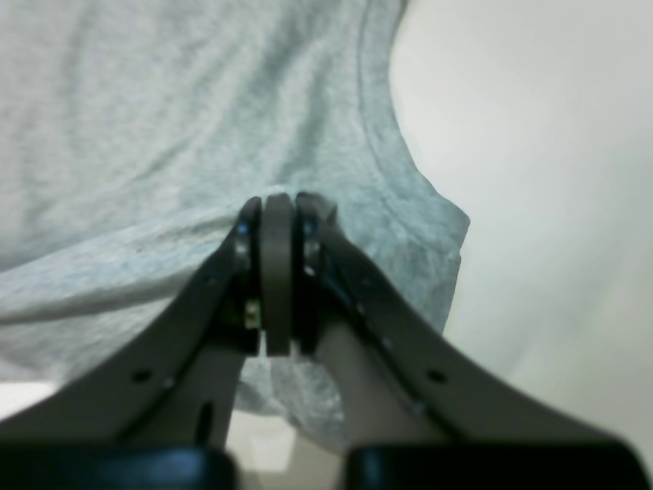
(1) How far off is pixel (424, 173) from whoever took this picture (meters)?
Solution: Roughly 0.213 m from the viewpoint.
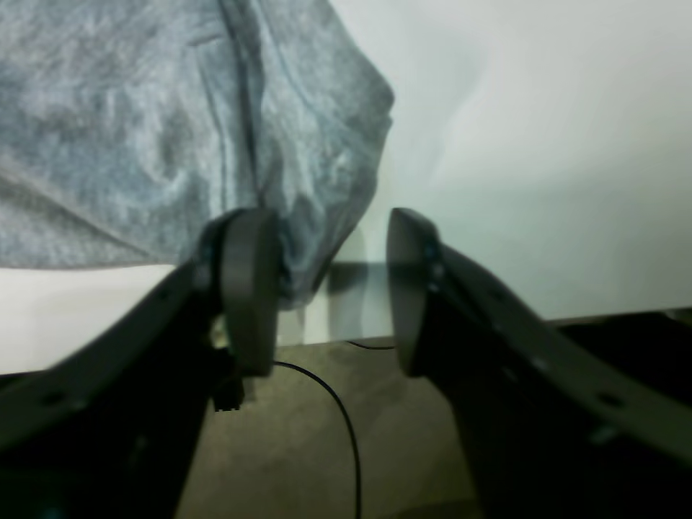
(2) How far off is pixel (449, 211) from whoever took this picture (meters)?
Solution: Roughly 0.141 m from the viewpoint.
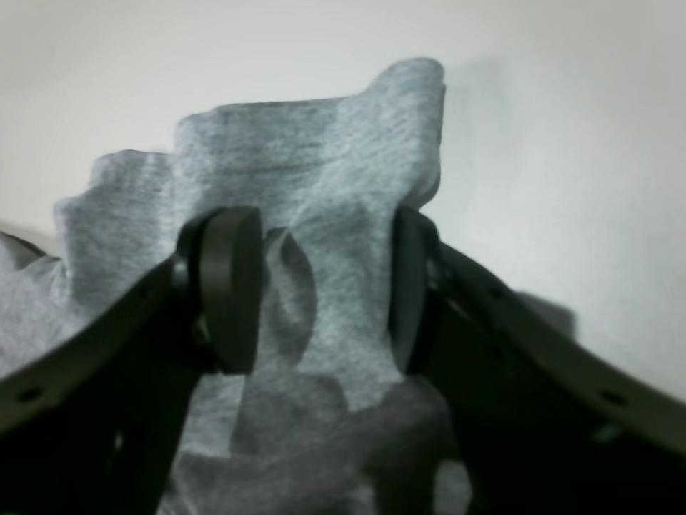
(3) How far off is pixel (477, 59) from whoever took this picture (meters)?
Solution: Roughly 0.116 m from the viewpoint.
